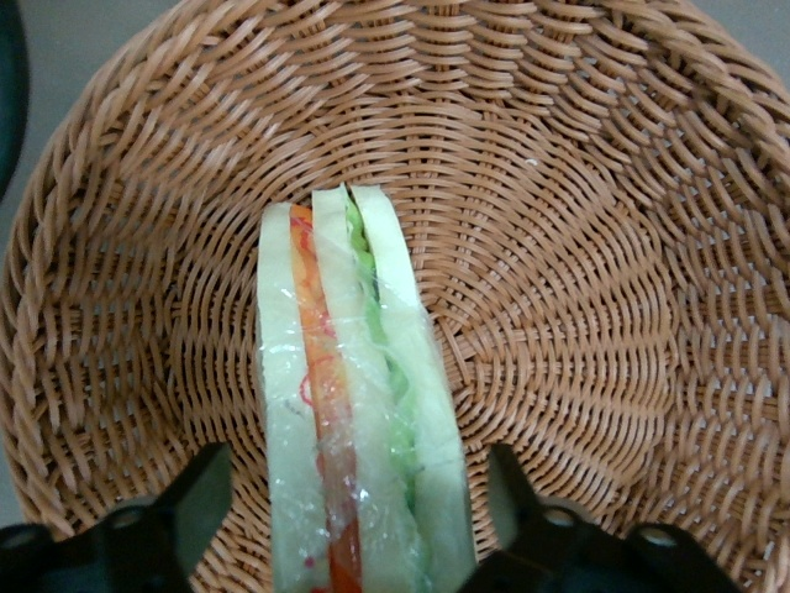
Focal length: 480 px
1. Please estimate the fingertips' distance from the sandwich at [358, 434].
0.05m.
